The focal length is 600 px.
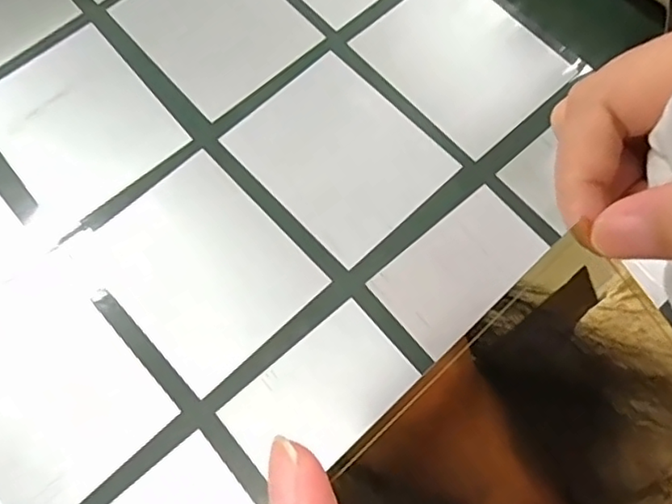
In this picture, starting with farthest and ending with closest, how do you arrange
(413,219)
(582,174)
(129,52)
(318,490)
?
(129,52)
(413,219)
(582,174)
(318,490)

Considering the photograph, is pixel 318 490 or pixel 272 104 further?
pixel 272 104

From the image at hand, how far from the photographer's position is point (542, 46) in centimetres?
32.2

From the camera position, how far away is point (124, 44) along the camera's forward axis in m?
0.339

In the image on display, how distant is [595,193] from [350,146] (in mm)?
175

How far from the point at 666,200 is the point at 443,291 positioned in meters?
0.153

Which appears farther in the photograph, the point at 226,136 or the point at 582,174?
the point at 226,136

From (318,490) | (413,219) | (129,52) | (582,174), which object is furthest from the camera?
(129,52)

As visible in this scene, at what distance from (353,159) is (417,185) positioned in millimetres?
37

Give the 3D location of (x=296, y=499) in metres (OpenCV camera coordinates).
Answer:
(-0.008, 0.053, 0.129)

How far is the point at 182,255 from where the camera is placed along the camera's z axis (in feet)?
1.101

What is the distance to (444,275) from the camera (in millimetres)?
285

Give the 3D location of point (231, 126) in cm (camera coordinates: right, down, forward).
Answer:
(-5.5, -6.7, 32.1)

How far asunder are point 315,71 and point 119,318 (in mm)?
163

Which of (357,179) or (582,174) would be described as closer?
(582,174)

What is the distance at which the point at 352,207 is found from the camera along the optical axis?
0.301 meters

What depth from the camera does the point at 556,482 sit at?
295mm

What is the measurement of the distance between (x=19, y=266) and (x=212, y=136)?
13.2 centimetres

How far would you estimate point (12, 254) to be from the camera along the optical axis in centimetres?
34.7

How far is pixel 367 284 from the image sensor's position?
28.5cm

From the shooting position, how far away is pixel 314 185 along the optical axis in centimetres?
30.6

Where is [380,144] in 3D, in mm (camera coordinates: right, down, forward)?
(24, -56, 311)

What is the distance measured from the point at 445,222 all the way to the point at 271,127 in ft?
0.346
